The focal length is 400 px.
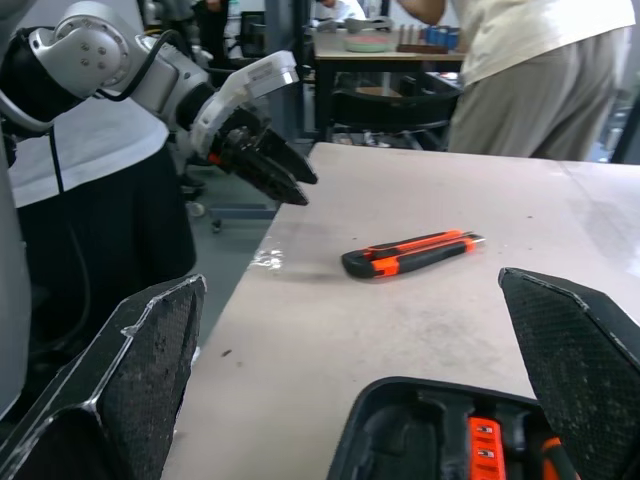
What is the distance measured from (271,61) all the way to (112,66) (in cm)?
12.3

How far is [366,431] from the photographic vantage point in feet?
0.718

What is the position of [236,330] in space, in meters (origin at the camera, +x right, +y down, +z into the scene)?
(-0.062, 0.071, 0.310)

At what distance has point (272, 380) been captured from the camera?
0.269 meters

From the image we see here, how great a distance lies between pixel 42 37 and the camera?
286mm

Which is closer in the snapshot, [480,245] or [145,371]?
[145,371]

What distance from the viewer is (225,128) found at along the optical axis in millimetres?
337

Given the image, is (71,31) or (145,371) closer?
(145,371)

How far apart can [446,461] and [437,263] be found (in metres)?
0.204

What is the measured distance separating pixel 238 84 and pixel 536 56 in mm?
800

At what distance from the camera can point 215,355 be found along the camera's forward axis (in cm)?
28.8

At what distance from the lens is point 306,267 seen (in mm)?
373

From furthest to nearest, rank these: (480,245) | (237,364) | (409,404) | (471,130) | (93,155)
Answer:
1. (471,130)
2. (93,155)
3. (480,245)
4. (237,364)
5. (409,404)

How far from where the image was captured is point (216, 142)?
33.9cm

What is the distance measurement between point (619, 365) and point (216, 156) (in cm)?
32.7

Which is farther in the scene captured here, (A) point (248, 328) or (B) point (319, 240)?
(B) point (319, 240)

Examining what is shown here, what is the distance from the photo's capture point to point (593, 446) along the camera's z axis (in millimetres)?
67

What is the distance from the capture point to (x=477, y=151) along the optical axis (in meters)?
0.937

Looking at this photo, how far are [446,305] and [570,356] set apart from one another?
26.3 cm

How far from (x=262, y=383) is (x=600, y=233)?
1.291ft

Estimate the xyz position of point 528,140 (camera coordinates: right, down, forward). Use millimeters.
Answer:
(488, -230, 897)

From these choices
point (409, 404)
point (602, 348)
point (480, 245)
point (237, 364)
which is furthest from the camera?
point (480, 245)

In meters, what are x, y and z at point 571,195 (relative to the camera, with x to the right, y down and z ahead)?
(0.326, -0.058, 0.498)
